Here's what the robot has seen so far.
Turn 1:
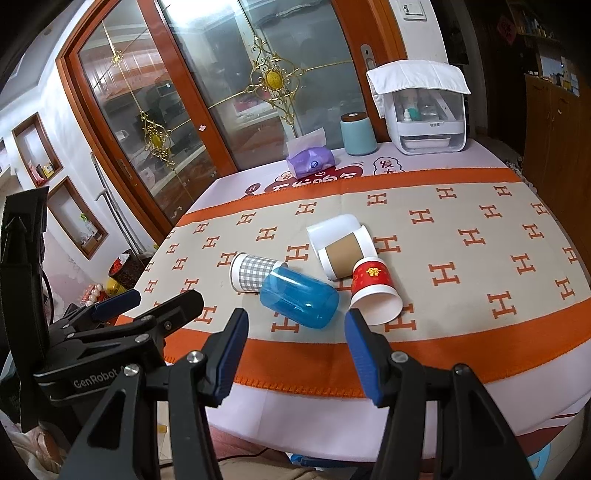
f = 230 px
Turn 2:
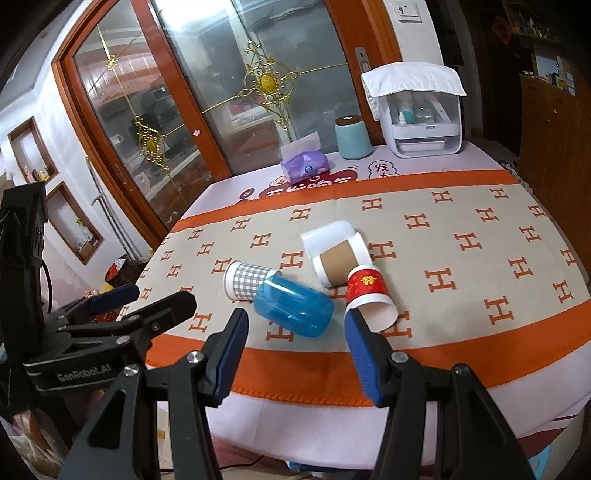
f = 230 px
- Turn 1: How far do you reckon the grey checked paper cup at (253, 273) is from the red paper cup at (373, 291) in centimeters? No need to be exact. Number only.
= 19
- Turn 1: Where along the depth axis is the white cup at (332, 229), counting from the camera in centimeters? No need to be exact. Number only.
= 38
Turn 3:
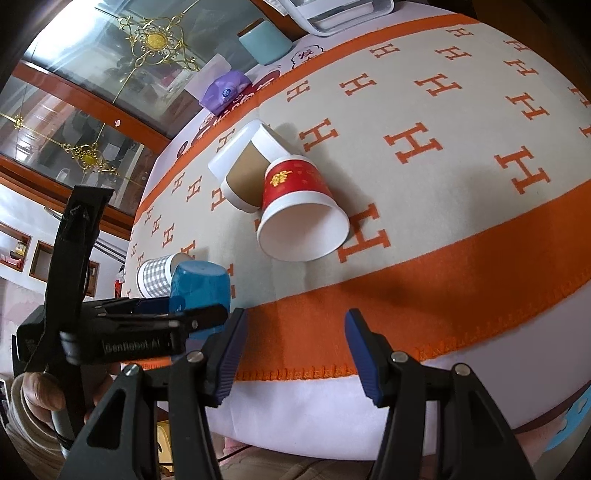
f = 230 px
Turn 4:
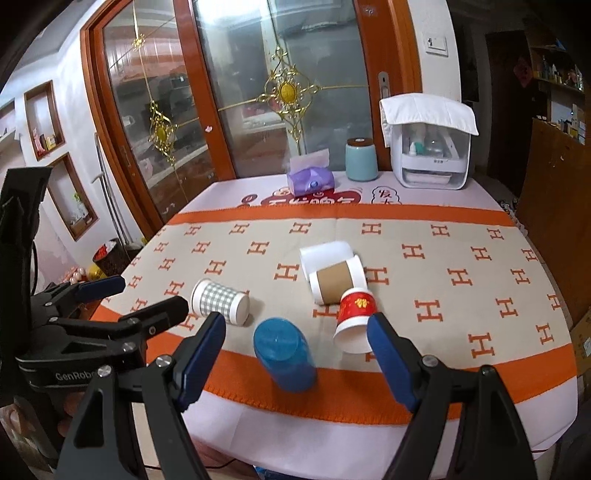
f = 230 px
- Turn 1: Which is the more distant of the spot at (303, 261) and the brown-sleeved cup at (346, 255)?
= spot at (303, 261)
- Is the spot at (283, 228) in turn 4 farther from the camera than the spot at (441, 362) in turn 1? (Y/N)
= Y
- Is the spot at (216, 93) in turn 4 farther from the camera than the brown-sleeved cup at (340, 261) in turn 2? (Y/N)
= Y
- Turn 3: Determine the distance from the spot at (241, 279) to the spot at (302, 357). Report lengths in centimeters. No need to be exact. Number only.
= 11
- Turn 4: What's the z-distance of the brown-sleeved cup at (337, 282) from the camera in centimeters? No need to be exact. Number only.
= 34
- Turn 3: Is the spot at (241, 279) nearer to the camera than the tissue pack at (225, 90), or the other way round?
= spot at (241, 279)
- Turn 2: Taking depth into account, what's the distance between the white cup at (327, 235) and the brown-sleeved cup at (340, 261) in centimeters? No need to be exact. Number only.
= 7
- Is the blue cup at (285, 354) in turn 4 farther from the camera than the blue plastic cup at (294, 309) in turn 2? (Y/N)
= N
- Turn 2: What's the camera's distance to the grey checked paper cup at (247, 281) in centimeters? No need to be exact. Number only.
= 35
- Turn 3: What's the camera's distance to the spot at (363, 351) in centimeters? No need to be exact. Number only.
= 9
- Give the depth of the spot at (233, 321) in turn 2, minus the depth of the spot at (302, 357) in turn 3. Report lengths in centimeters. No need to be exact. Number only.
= -7
